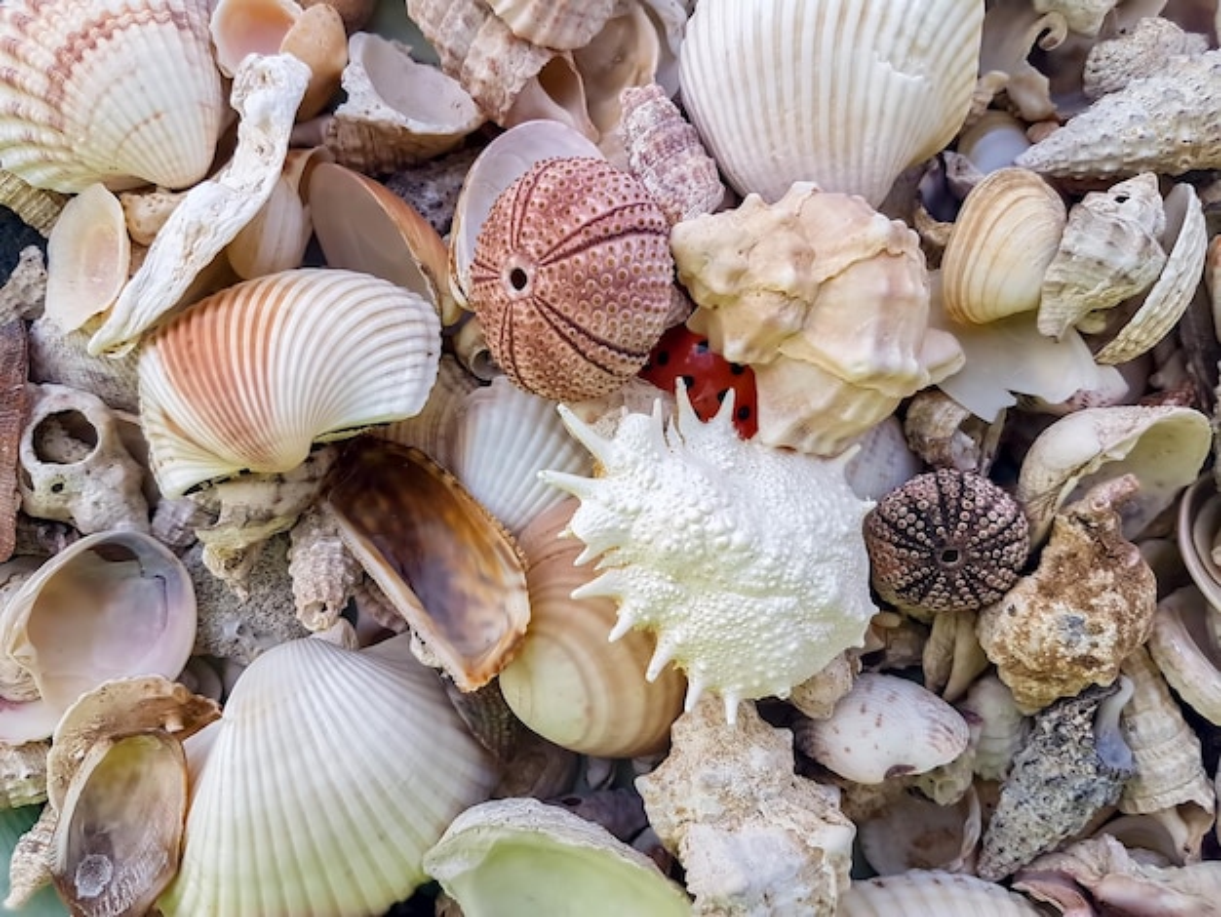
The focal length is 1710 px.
The real-world length of the elongated shell @ <281, 371> comes to approximately 48 mm.
